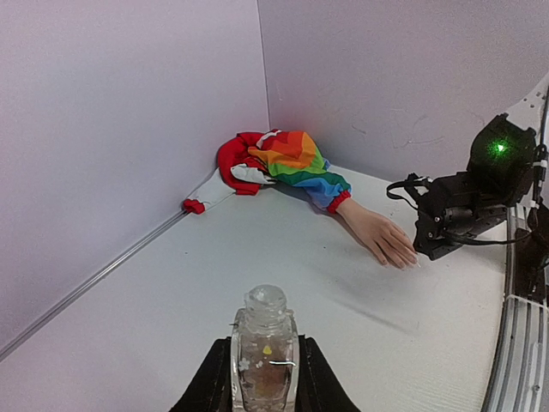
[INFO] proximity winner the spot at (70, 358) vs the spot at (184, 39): spot at (70, 358)
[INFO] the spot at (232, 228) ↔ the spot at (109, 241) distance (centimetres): 27.9
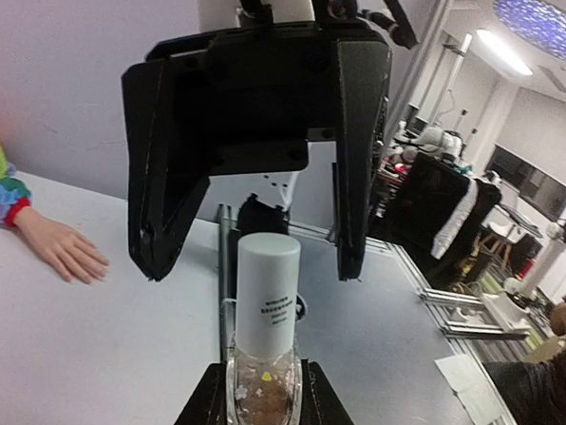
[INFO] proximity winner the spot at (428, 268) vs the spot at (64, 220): spot at (64, 220)
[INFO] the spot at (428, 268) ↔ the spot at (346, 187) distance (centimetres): 158.9
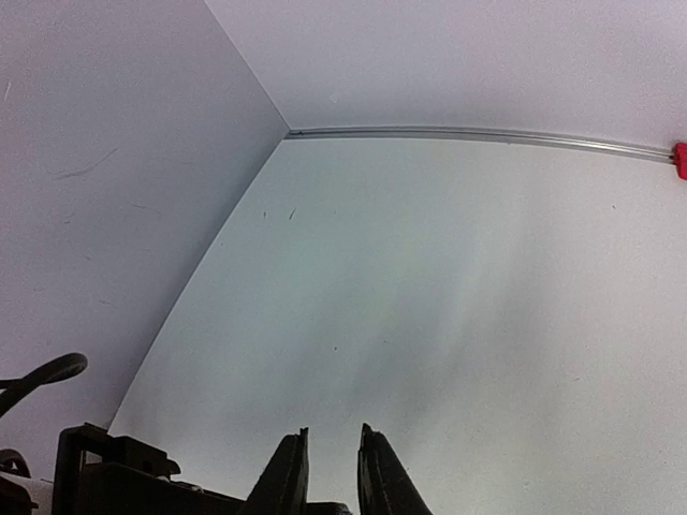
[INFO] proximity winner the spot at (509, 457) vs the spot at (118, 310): spot at (509, 457)
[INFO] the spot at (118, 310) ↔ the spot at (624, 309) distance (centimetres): 72.7
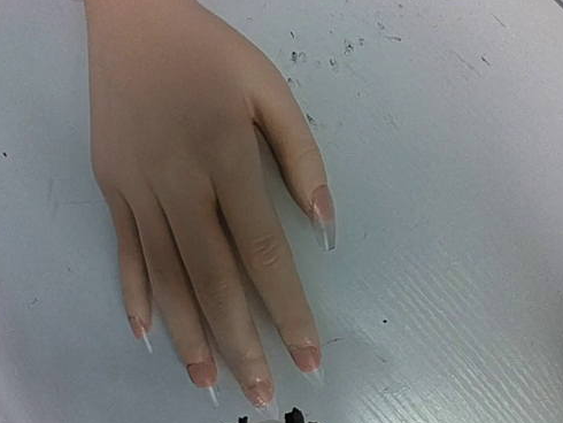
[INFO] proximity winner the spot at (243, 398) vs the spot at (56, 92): spot at (243, 398)
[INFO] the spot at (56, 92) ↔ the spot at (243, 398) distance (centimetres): 17.8
